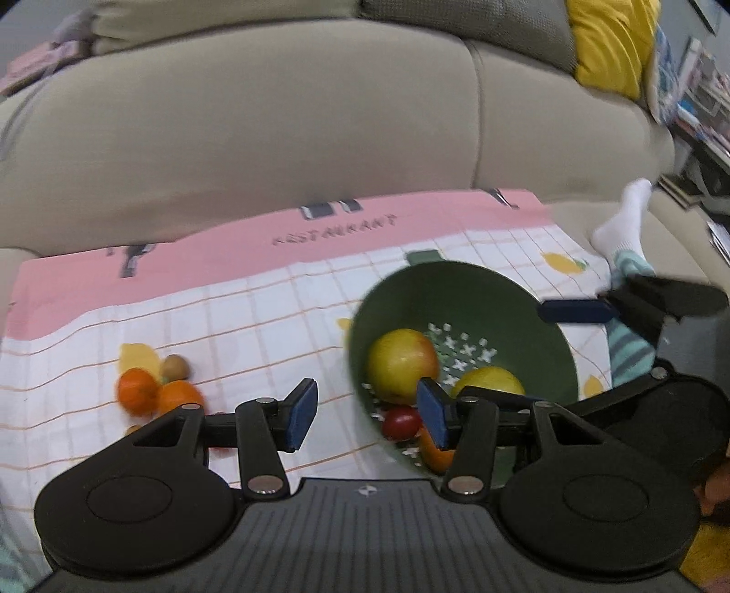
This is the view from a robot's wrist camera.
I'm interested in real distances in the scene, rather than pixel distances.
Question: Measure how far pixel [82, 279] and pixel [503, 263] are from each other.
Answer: 0.570 metres.

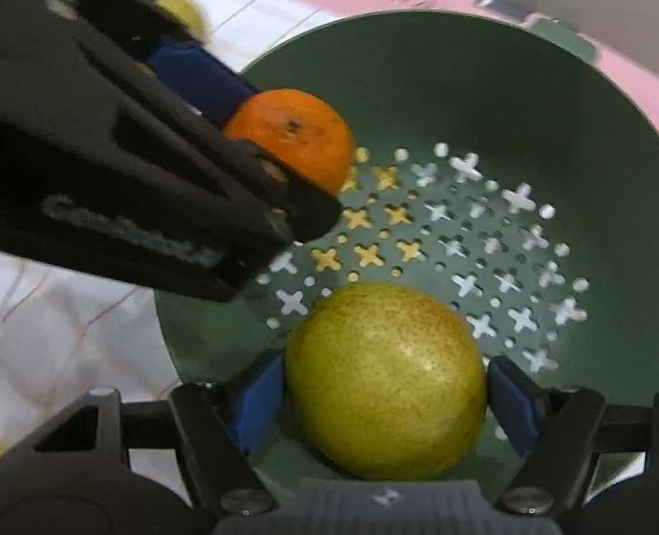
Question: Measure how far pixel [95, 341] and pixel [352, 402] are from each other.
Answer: 0.150 metres.

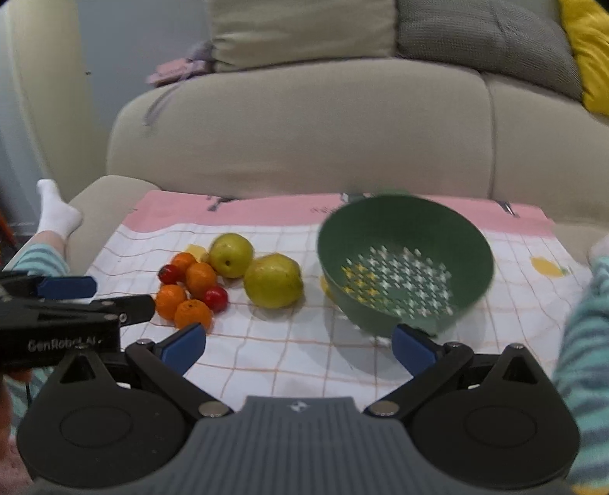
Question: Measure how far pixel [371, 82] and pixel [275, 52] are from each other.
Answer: 0.215 metres.

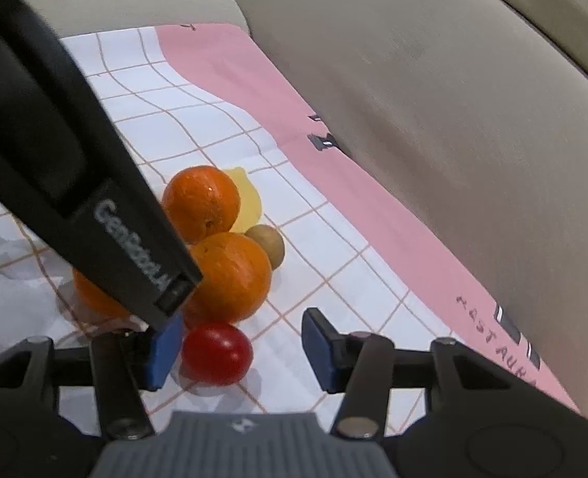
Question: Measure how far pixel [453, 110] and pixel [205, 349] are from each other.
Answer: 0.356 metres.

